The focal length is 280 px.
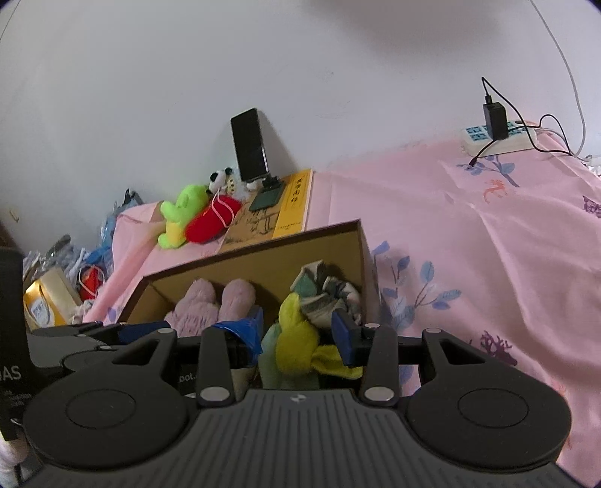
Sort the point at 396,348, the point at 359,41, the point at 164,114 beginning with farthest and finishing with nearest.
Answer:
the point at 164,114 → the point at 359,41 → the point at 396,348

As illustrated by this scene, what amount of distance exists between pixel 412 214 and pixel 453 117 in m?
0.315

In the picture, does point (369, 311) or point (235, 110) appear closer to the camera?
point (369, 311)

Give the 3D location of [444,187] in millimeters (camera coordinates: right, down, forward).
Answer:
(246, -98, 421)

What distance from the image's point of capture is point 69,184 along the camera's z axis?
2.588ft

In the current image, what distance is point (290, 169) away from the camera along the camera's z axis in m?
0.677

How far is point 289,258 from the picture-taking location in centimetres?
31.5

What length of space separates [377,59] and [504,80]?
30.7 centimetres

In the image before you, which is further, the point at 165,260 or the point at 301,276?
the point at 165,260

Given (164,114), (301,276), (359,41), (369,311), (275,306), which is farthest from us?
(164,114)

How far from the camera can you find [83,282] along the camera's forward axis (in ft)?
2.253

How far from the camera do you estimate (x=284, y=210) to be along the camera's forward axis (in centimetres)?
55.6

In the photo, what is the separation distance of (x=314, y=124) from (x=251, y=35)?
0.254 metres

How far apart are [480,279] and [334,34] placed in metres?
0.522

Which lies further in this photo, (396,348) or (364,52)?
(364,52)

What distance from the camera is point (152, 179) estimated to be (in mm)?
744

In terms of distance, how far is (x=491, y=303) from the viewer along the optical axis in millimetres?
245

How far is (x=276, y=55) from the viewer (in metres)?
0.498

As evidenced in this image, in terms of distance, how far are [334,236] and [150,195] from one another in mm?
722

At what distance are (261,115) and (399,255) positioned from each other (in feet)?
1.479

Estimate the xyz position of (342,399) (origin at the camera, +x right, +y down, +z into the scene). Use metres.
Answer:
(0.010, 0.034, 0.055)

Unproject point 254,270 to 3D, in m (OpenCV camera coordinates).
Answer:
(-0.054, 0.031, 0.334)

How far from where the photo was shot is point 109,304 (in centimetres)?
58.0
